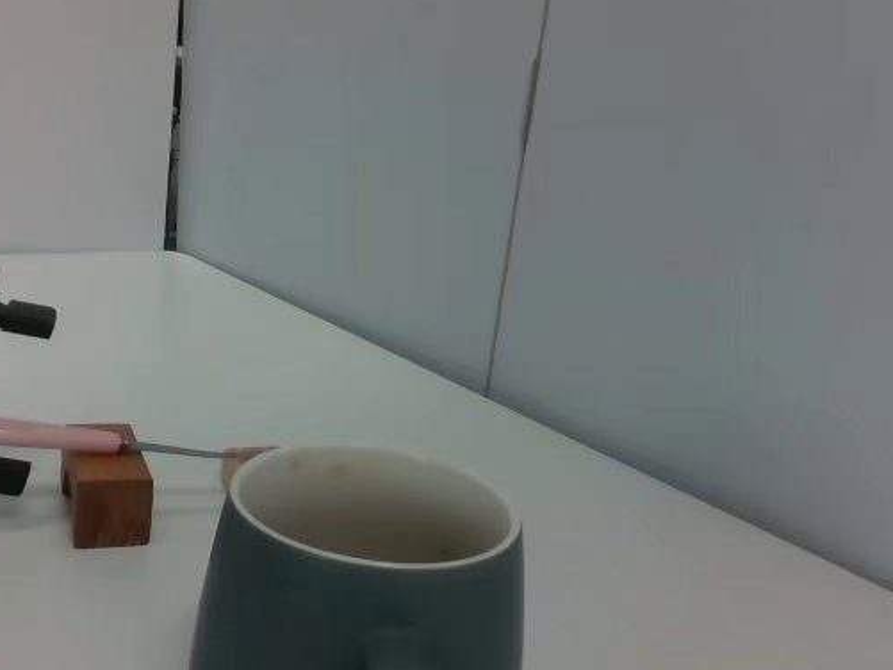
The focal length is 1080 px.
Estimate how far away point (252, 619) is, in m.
0.265
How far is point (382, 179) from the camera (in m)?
0.728
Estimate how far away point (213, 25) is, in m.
0.872
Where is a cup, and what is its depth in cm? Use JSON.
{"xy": [355, 647], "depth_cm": 25.1}
